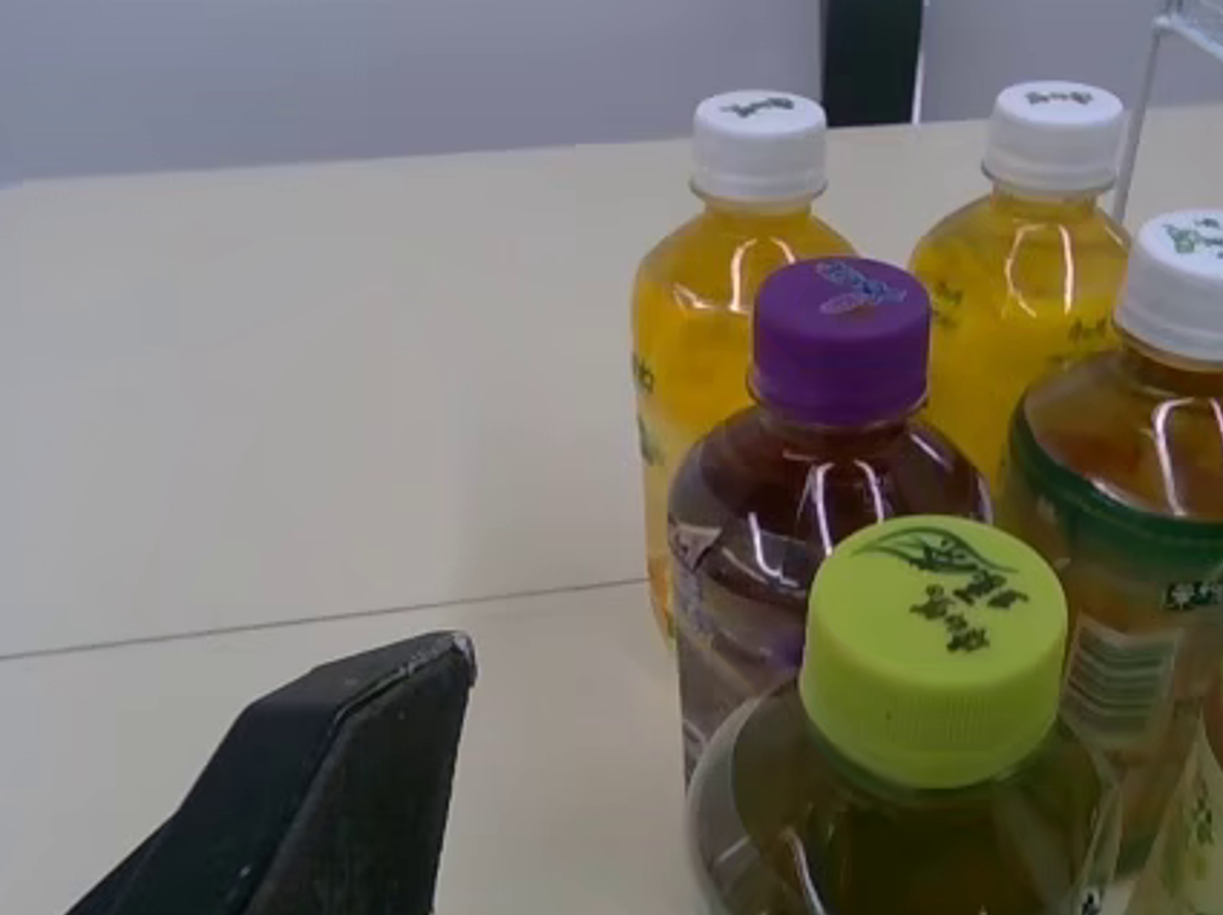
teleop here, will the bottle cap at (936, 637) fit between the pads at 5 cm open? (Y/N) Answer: Y
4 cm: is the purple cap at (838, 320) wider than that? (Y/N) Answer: N
